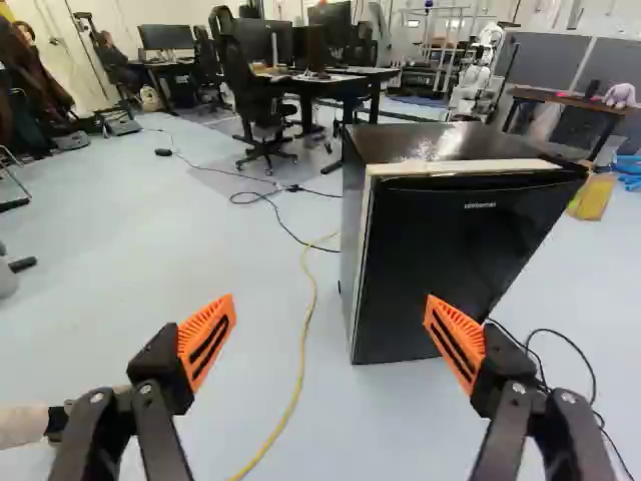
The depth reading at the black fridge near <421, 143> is 61.6 centimeters.
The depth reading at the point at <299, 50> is 204.6 centimeters.
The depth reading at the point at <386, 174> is 47.7 centimeters.
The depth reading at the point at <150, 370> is 10.9 centimeters.
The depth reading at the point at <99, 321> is 111.1 centimeters.
